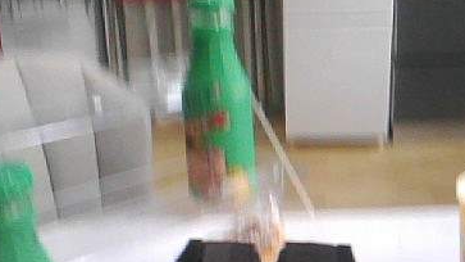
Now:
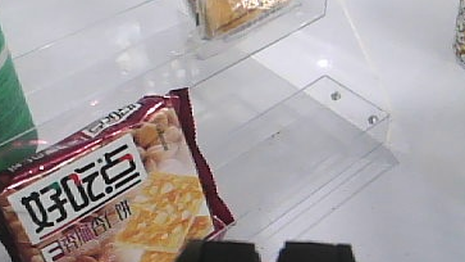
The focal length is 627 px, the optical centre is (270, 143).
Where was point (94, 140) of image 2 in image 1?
out of view
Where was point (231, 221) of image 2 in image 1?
out of view
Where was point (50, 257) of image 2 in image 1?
out of view
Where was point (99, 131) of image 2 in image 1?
out of view
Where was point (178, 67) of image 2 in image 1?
out of view
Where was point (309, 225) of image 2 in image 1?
out of view
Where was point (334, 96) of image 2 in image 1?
out of view
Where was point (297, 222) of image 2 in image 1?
out of view
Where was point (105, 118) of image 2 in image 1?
out of view
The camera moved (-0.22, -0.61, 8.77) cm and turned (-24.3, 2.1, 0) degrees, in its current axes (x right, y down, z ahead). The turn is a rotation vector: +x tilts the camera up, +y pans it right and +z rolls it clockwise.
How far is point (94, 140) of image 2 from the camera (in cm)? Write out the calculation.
In image 1: out of view, so can't triangulate
Estimated depth ≈ 38.1 cm
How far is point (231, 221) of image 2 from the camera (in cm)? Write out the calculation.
In image 1: out of view, so can't triangulate
Estimated depth ≈ 47.6 cm
